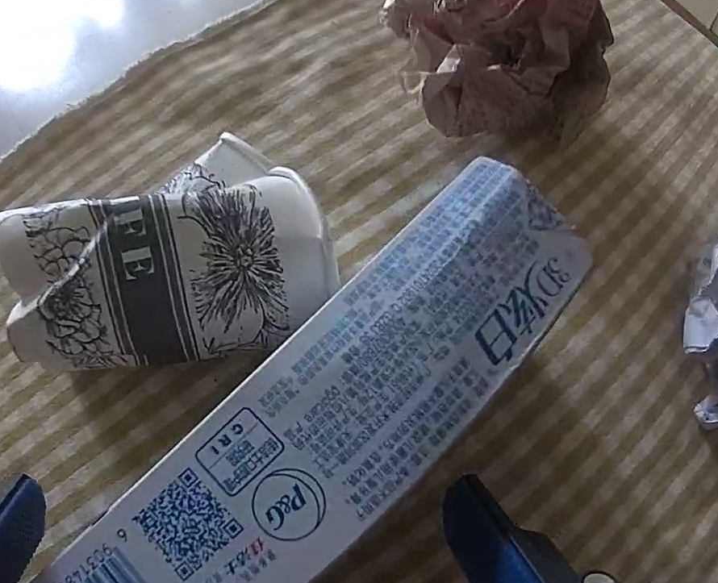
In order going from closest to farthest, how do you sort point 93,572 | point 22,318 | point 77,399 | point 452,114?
point 93,572, point 22,318, point 77,399, point 452,114

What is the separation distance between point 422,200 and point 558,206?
51 mm

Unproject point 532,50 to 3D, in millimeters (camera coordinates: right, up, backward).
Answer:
(59, 77, -140)

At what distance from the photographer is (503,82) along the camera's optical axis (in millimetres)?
150

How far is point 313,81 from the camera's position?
183mm

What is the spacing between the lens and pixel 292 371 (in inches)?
3.56

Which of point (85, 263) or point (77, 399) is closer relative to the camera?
point (85, 263)

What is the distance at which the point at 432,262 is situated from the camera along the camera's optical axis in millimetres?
98

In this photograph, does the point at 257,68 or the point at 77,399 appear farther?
the point at 257,68

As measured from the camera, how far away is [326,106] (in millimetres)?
178

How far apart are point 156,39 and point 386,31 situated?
2.746ft

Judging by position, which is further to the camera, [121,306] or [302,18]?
[302,18]

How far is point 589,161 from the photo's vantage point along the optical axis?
0.175m

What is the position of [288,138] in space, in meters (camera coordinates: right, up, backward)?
(-0.023, 0.055, -0.172)

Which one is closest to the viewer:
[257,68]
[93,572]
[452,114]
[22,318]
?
[93,572]

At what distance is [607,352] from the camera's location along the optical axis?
147 mm

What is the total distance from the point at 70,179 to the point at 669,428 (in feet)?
0.764

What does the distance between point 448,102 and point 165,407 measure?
0.133 meters

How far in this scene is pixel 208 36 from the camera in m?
0.194

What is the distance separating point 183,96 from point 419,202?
102 millimetres

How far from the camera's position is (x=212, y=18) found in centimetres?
84.6

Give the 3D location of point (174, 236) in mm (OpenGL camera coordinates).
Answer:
(-42, 13, -108)

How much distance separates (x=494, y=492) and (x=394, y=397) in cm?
6.3
